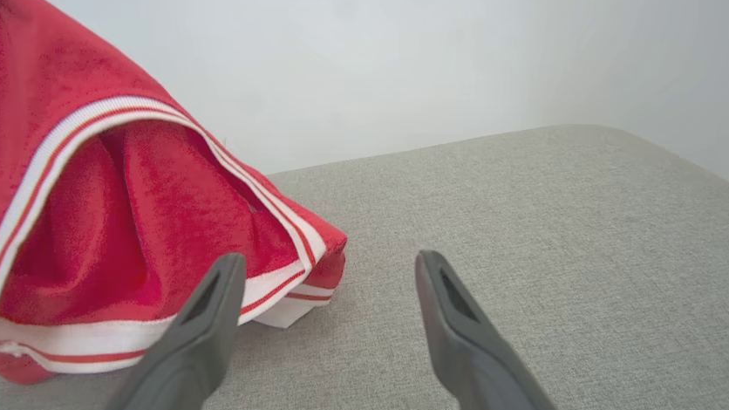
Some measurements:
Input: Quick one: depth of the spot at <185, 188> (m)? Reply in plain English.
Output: In camera coordinates, the spot at <185, 188> has a depth of 0.208 m.
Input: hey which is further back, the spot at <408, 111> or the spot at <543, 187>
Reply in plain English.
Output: Of the two, the spot at <408, 111> and the spot at <543, 187>, the farther is the spot at <408, 111>.
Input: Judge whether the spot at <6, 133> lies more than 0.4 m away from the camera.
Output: no
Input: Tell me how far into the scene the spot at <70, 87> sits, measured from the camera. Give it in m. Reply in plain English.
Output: The camera depth at the spot at <70, 87> is 0.185 m.
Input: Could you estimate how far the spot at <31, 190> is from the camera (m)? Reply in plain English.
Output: The spot at <31, 190> lies at roughly 0.173 m from the camera.
